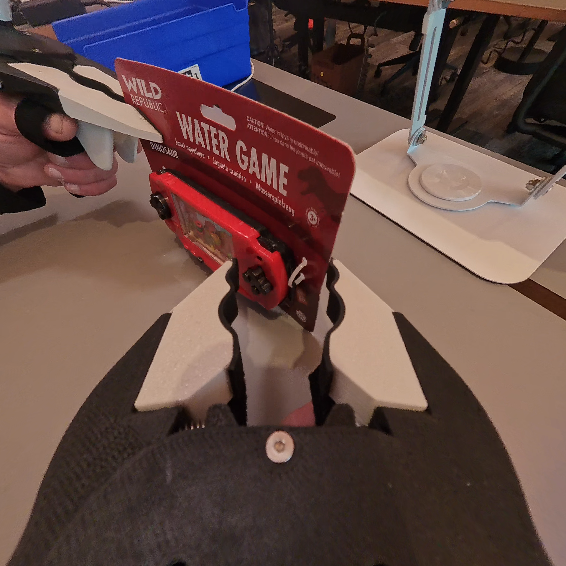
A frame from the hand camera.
At what distance from the camera does point (52, 132) appear?
A: 7.3 inches
B: 4.5 inches
Answer: A
At what distance from the camera does point (18, 529) appear?
A: 1.3 inches
B: 2.7 inches
C: 5.9 inches
D: 0.6 inches
Answer: C
At what distance from the camera does point (558, 152) appear?
A: 57.2 inches
B: 31.1 inches
Answer: A
At what distance from the camera does point (199, 380) appear?
A: 1.8 inches
B: 2.6 inches
Answer: B
